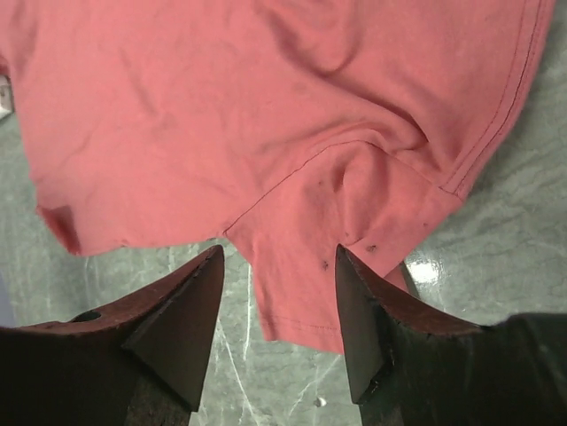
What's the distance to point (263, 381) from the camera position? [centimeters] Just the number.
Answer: 31.4
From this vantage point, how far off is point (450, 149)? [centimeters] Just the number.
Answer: 20.0
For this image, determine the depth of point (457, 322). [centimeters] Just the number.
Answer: 7.2
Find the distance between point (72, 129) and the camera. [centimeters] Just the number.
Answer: 43.0
